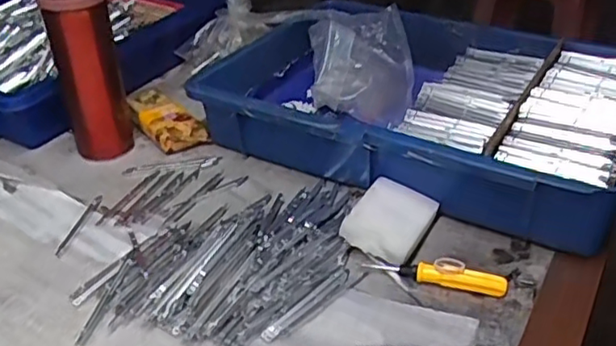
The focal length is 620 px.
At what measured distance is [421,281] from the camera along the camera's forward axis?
1.582 feet

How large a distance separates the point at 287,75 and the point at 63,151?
25.8 centimetres

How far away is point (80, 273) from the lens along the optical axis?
510mm

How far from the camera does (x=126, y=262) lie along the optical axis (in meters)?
0.502

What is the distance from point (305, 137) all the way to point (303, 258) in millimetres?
122

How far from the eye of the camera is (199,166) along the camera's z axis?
631 millimetres

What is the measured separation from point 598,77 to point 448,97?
5.41 inches

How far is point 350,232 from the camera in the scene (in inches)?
19.80

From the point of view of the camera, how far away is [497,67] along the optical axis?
655mm

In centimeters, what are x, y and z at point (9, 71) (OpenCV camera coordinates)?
(-31.2, -10.6, 66.4)

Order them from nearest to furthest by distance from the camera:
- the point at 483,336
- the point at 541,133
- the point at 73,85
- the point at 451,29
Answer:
the point at 483,336, the point at 541,133, the point at 73,85, the point at 451,29

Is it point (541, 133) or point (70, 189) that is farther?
point (70, 189)

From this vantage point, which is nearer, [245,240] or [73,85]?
[245,240]

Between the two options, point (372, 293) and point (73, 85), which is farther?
point (73, 85)

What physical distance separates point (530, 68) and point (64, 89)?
467 mm

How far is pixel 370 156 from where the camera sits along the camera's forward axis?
21.19 inches

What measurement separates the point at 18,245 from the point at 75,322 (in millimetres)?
116

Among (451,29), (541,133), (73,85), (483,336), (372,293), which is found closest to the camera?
(483,336)

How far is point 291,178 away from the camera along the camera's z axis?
0.615 m

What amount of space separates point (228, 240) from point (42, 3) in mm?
269

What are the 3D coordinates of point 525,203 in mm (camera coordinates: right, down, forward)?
(167, 24, 473)

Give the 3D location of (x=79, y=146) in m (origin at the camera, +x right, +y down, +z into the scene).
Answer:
(-0.234, -0.027, 0.650)

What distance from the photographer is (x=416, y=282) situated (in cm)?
48.2
